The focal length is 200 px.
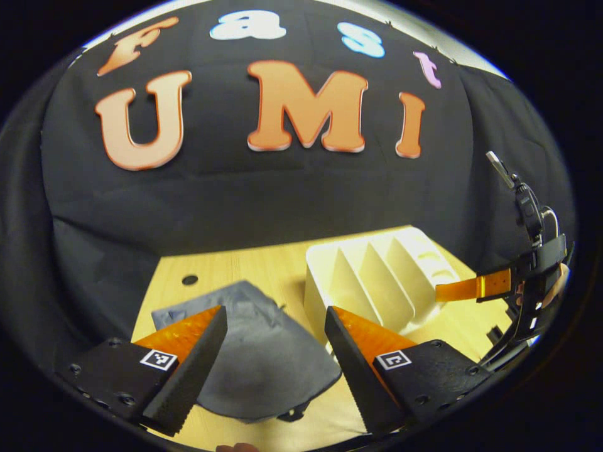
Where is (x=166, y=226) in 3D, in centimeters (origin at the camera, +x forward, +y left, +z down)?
(59.2, 47.0, -0.1)

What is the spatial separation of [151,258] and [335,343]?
2.657 ft

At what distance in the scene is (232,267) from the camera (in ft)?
2.090

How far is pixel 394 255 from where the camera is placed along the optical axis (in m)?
0.477

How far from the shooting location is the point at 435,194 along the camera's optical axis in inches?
32.14

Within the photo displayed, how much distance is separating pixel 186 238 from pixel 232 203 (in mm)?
235

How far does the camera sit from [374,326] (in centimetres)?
11.2

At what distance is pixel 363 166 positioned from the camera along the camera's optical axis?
0.675 m

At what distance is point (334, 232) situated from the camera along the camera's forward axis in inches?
33.25

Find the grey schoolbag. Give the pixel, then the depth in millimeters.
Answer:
(261, 358), 308 millimeters

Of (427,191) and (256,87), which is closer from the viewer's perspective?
(256,87)

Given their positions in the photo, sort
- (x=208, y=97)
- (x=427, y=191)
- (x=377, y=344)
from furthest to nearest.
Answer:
1. (x=427, y=191)
2. (x=208, y=97)
3. (x=377, y=344)

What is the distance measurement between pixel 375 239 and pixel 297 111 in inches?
17.52

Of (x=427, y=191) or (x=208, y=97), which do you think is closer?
(x=208, y=97)

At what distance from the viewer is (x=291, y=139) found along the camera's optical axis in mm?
558

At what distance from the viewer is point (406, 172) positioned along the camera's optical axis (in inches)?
27.67

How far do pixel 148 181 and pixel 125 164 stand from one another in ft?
0.346

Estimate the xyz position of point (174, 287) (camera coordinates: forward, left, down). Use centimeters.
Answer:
(52.7, 40.3, 22.7)

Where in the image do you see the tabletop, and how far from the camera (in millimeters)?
[274,267], 653 millimeters
